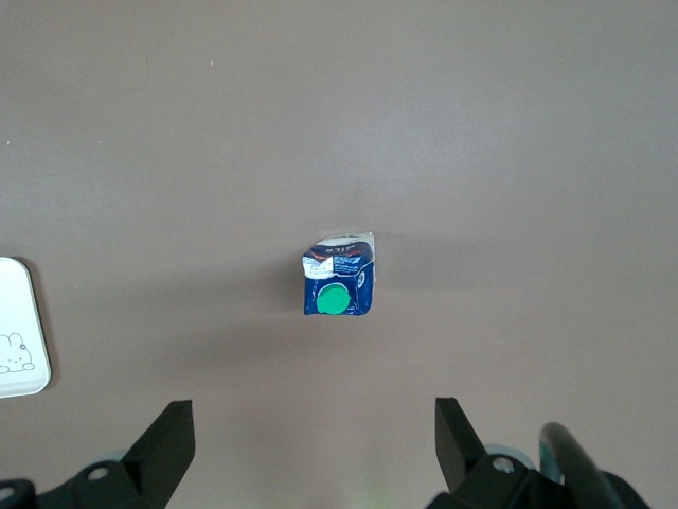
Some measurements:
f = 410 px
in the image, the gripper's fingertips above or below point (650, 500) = Above.
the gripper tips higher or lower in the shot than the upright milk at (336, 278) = Lower.
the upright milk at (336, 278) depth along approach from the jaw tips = 26.0cm.
